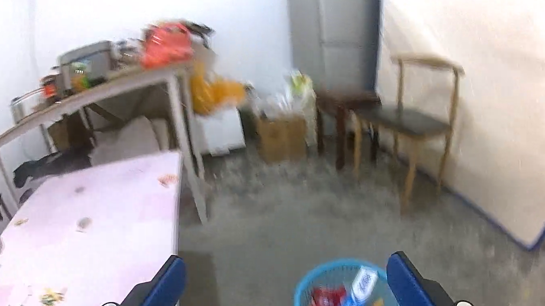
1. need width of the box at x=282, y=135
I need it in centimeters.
It's about 29.1 centimeters across.
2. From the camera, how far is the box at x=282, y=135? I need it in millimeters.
Looks like 1542 millimeters.
